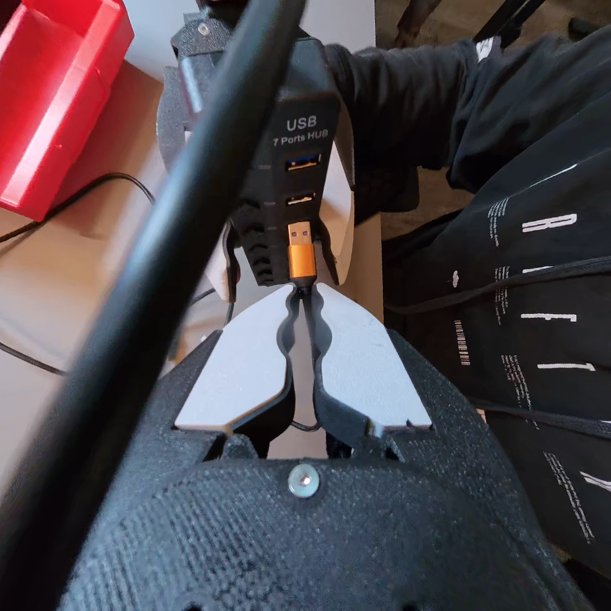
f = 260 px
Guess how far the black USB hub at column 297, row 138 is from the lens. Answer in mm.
89 mm
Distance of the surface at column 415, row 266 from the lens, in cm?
34 cm
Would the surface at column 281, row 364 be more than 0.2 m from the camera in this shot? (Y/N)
N
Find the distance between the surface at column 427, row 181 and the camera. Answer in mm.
1247 mm
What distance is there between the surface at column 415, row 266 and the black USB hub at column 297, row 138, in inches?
11 in
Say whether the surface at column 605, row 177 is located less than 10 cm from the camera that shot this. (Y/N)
N
